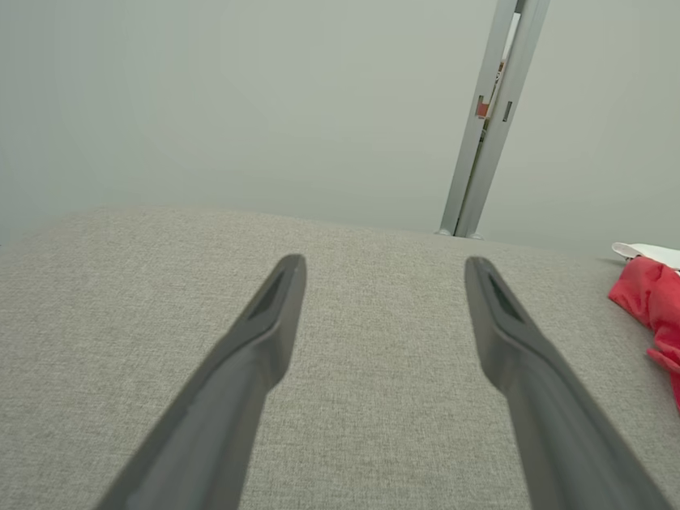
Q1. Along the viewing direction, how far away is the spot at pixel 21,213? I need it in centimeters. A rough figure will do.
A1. 81 cm

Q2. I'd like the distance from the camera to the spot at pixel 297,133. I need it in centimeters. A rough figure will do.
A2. 71 cm

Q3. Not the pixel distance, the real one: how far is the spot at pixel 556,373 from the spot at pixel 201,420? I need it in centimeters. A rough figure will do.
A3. 6 cm

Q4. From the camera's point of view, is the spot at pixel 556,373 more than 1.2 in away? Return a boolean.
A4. true

